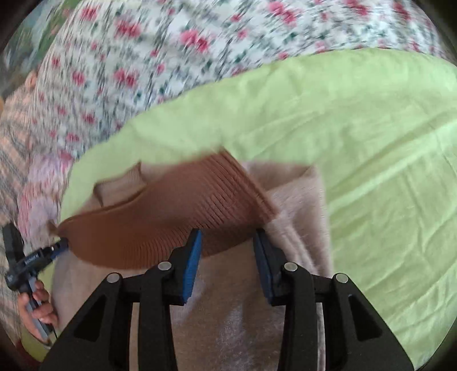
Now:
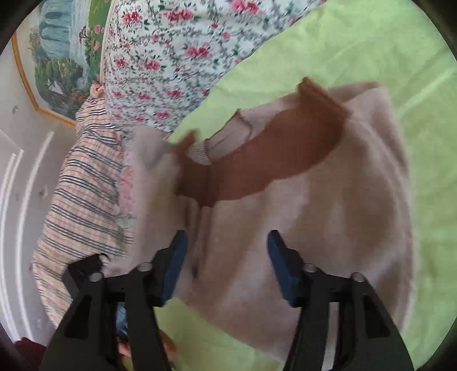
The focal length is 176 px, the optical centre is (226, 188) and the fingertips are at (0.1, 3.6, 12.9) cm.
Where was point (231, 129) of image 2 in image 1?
[128, 181]
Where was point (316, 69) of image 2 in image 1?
[242, 135]
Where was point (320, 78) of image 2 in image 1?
[242, 148]
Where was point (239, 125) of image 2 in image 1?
[136, 179]
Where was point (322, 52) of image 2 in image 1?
[255, 116]
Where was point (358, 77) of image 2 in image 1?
[289, 155]
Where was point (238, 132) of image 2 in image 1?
[133, 186]
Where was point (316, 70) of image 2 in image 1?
[241, 137]
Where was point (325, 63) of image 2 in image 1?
[254, 130]
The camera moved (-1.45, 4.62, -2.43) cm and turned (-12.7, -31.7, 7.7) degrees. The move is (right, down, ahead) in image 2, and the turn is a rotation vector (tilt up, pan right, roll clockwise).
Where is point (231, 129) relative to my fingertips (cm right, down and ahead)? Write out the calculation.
Match in image 1: (128, 181)
Lens distortion: too large to triangulate
Estimated depth ≈ 24.3 cm
Right of the camera ≈ 0.7 cm
Down from the camera ≈ -8.4 cm
From the fingertips = (right, down, depth) − fingertips = (0.7, -8.4, 24.3) − (0.1, 3.6, 12.9) = (0.6, -12.0, 11.4) cm
Would the fingertips close on that exact spot? no
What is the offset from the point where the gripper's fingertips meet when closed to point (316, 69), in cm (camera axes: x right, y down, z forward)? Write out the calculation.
Match in image 1: (242, 135)
Lens distortion: too large to triangulate
Estimated depth ≈ 16.8 cm
Right of the camera ≈ 11.8 cm
Down from the camera ≈ -15.6 cm
From the fingertips = (right, down, depth) − fingertips = (11.8, -15.6, 16.8) − (0.1, 3.6, 12.9) = (11.7, -19.2, 3.9) cm
Would the fingertips close on that exact spot? no
